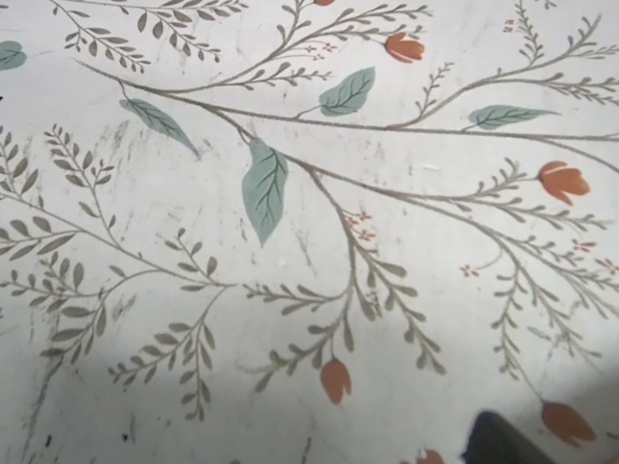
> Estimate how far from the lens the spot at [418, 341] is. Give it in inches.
6.4 inches
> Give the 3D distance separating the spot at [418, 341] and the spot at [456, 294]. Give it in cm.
1.9 centimetres
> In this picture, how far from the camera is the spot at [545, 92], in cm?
21.6 centimetres
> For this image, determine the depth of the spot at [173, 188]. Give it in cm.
17.7 centimetres
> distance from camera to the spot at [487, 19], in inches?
9.2 inches
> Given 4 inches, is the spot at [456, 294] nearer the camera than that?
No
